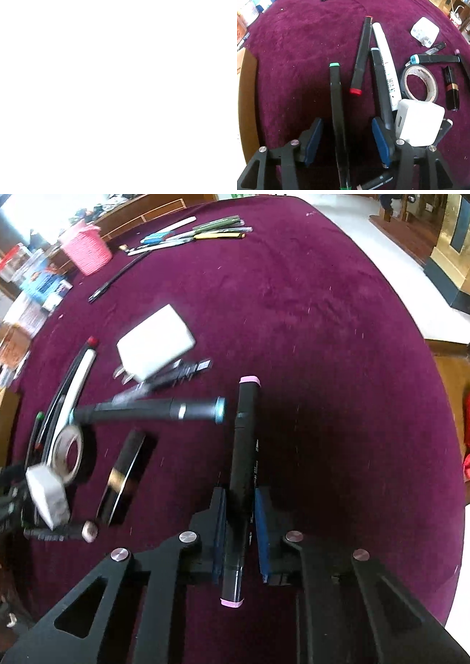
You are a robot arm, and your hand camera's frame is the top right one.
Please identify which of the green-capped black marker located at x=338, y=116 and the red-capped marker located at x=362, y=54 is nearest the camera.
The green-capped black marker.
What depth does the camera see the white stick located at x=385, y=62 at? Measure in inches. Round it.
5 inches.
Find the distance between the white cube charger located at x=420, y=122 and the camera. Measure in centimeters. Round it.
9 centimeters.
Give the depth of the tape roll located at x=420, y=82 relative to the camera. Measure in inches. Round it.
6 inches.
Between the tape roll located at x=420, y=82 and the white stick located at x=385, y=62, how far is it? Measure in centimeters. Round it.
6 centimeters.
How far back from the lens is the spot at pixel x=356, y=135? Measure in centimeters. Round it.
12 centimeters.
